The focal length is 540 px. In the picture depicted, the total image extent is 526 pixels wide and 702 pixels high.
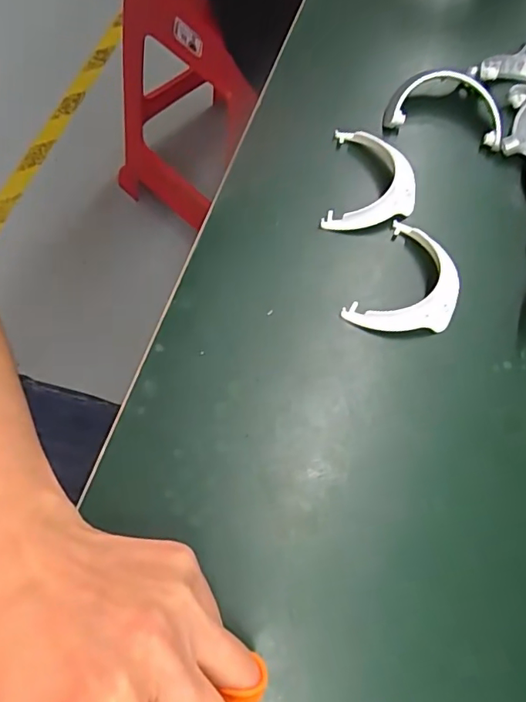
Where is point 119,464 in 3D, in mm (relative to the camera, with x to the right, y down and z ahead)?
(-64, 51, 240)

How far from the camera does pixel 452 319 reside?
0.28 meters

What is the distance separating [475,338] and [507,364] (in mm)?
21

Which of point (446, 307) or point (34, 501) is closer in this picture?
point (34, 501)

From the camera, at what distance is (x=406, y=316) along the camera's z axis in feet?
0.90

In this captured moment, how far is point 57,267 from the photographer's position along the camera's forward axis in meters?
1.27

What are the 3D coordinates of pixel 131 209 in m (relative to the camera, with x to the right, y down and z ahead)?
(-0.293, -0.315, 1.194)

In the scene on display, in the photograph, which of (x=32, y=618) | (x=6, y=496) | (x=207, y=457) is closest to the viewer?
(x=32, y=618)

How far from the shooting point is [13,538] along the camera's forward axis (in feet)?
0.62

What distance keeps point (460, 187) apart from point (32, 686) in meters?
0.33

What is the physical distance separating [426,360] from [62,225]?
114.4 centimetres

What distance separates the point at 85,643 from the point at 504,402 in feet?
0.73

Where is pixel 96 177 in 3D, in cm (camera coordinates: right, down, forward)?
(-36.8, -38.5, 118.8)

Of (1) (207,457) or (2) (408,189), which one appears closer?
(1) (207,457)

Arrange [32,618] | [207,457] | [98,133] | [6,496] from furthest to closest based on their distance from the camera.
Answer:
[98,133] → [207,457] → [6,496] → [32,618]

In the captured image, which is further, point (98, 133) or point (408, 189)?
point (98, 133)

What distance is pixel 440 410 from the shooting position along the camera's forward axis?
276mm

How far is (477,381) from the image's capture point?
0.915ft

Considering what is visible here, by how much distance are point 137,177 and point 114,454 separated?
0.98 metres

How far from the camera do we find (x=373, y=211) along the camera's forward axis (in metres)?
0.30

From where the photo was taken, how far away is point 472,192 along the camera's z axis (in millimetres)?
332

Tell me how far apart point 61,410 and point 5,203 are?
88.0 centimetres

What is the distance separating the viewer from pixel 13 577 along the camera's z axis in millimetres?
178
